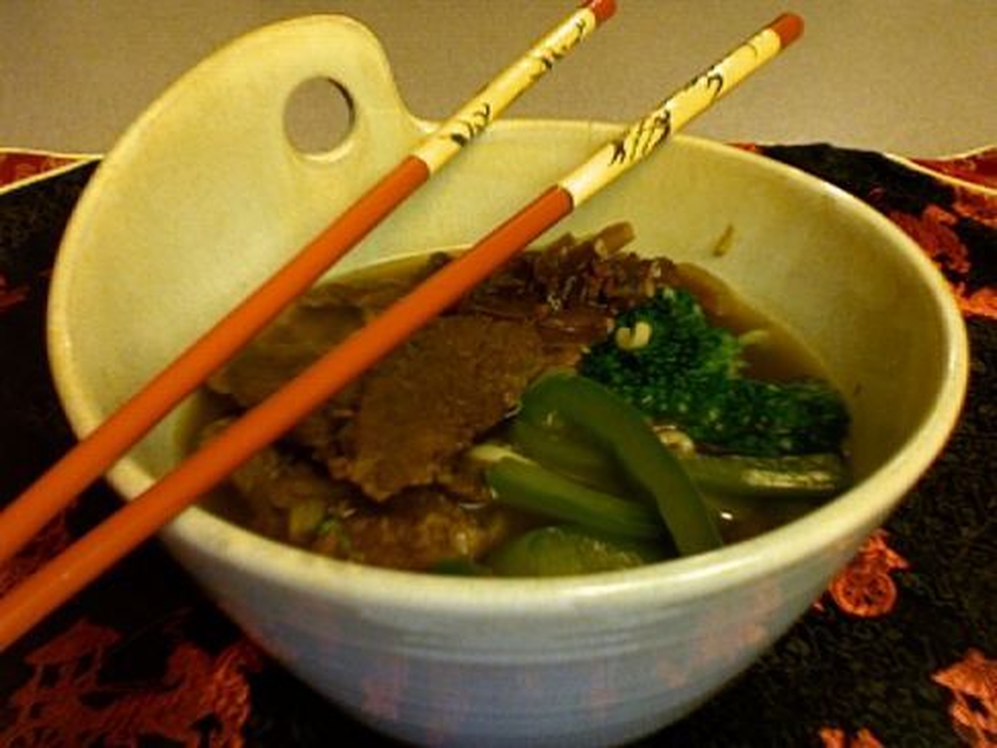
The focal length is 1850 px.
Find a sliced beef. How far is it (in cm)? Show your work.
Pixel: (435, 400)
Edges: (347, 478), (528, 322)
Apparent size = √((528 − 347)² + (478 − 322)²) = 239 px
Actual size ≈ 4.1 cm
Depth = focal length × actual size / apparent size = 1850 × 4.1 / 239 = 31.7 cm
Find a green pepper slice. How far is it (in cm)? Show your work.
Pixel: (571, 552)
Edges: (489, 556), (663, 552)
Apparent size = √((663 − 489)² + (556 − 552)²) = 174 px
Actual size ≈ 2.7 cm
Depth = focal length × actual size / apparent size = 1850 × 2.7 / 174 = 28.7 cm
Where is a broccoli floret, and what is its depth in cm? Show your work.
Pixel: (710, 384)
Edges: (610, 337), (840, 443)
Apparent size = √((840 − 610)² + (443 − 337)²) = 253 px
Actual size ≈ 4.4 cm
Depth = focal length × actual size / apparent size = 1850 × 4.4 / 253 = 32.2 cm
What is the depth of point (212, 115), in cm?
34.6
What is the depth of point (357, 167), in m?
0.375
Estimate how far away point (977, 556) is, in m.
0.330
